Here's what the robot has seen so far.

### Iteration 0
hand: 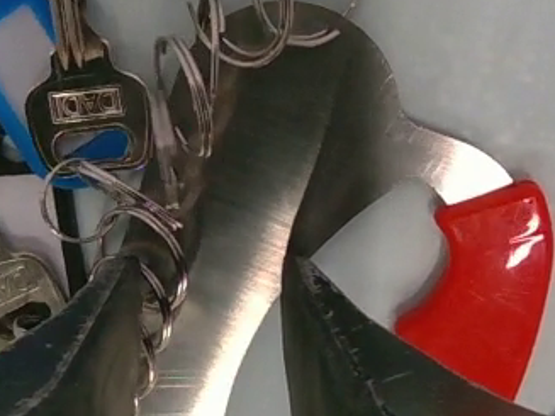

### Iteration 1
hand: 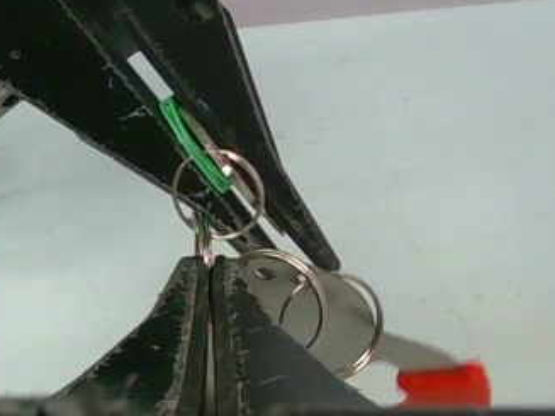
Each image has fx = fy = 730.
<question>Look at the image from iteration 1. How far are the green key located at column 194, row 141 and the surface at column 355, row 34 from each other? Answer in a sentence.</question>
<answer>The distance from the green key located at column 194, row 141 to the surface at column 355, row 34 is 606 millimeters.</answer>
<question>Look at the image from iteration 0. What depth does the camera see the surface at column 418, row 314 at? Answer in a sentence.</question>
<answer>The surface at column 418, row 314 lies at roughly 154 millimeters from the camera.</answer>
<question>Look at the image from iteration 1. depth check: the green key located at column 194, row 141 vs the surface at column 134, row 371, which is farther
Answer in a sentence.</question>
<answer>Comparing how far the green key located at column 194, row 141 and the surface at column 134, row 371 are from the camera, the farther is the green key located at column 194, row 141.</answer>
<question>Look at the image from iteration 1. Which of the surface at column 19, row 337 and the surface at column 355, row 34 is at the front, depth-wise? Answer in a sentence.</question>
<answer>For the surface at column 19, row 337 versus the surface at column 355, row 34, closer to the camera is the surface at column 19, row 337.</answer>
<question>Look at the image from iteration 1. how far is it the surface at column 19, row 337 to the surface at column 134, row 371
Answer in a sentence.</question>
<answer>The surface at column 134, row 371 lies at a distance from the surface at column 19, row 337 of about 408 millimeters.</answer>
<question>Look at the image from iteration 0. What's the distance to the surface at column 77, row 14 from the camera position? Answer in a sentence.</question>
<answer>From the lens, the surface at column 77, row 14 is about 137 millimeters away.</answer>
